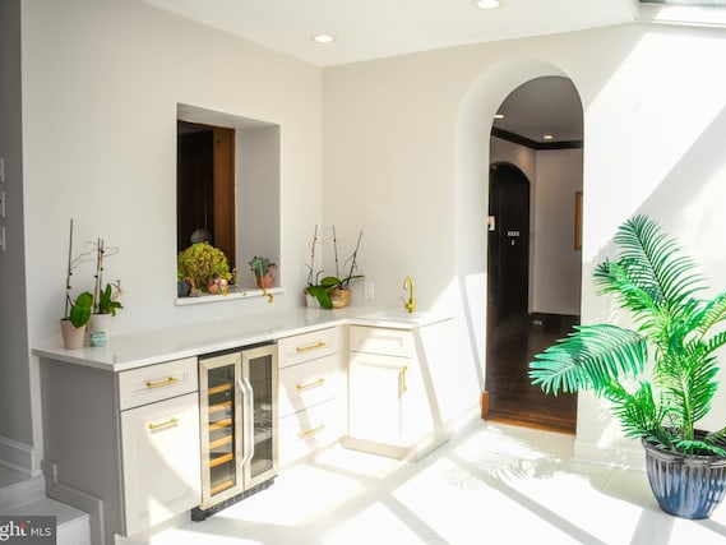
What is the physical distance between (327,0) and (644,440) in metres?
2.66

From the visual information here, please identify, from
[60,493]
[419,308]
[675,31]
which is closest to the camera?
[60,493]

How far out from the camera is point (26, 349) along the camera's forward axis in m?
2.89

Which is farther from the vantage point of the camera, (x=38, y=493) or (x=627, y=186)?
(x=627, y=186)

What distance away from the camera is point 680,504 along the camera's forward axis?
293cm

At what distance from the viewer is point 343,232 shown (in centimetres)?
452

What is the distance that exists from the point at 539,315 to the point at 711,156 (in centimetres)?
602

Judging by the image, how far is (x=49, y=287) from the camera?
9.65 feet

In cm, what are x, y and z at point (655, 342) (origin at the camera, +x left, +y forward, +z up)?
(-141, 307, -34)

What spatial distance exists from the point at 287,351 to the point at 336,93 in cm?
199

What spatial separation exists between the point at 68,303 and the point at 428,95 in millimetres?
2483

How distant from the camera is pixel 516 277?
921 cm

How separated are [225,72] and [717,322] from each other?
3.00 meters

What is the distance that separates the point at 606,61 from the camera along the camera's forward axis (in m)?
3.55

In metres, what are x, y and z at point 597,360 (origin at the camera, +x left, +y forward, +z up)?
(-1.08, 2.93, -0.41)

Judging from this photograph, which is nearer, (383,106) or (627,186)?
(627,186)

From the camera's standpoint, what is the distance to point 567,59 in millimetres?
3675

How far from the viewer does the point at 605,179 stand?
3.58m

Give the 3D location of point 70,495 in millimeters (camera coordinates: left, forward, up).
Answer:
(1263, 2799, -966)

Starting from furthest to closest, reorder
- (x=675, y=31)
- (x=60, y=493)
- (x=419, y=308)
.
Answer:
(x=419, y=308)
(x=675, y=31)
(x=60, y=493)

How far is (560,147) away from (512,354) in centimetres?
365

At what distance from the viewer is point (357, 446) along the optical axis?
12.8 ft

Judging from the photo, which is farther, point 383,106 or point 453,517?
point 383,106
